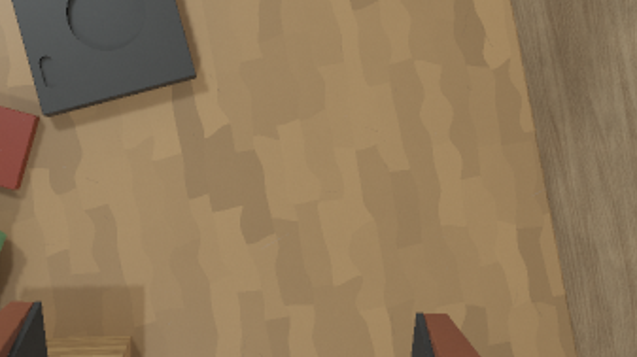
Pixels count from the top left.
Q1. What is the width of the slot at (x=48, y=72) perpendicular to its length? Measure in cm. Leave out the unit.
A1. 0.8

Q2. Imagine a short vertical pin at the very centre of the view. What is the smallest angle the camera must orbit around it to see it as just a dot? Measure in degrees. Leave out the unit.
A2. 9

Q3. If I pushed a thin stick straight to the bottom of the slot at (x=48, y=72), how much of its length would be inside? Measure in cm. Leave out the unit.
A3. 0.4

